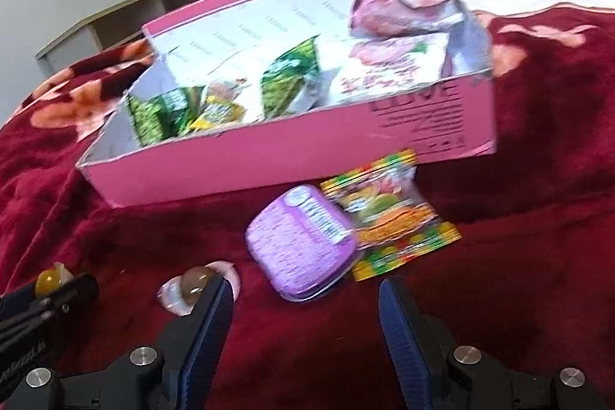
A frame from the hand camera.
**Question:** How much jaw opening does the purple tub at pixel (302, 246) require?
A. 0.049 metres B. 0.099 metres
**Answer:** A

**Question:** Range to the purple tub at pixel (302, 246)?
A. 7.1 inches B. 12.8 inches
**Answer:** A

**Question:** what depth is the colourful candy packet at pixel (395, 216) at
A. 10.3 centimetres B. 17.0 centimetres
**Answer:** B

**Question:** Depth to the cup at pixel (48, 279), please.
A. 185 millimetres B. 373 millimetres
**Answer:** A

